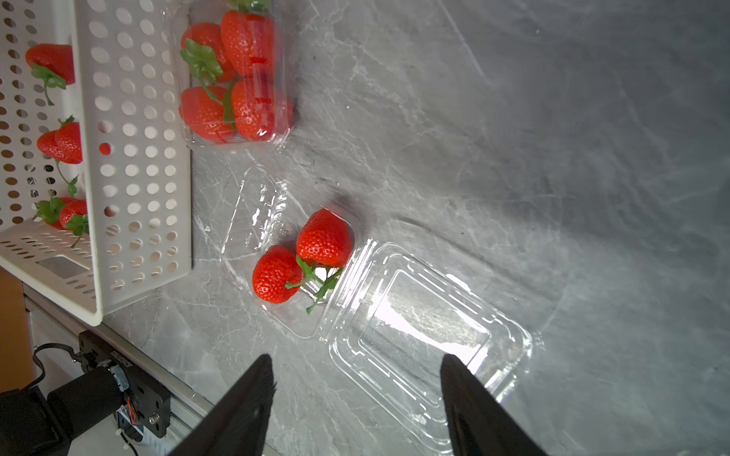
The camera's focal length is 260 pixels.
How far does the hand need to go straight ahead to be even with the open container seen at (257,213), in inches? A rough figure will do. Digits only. 6
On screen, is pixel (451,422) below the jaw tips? yes
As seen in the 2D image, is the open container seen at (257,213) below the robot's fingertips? no
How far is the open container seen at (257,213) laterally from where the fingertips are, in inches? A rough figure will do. left by 4
